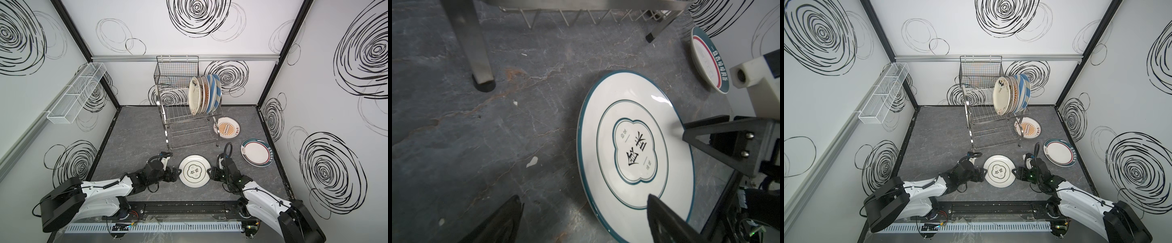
- end effector tip to the plate near (633, 147) distance: 4.4 inches
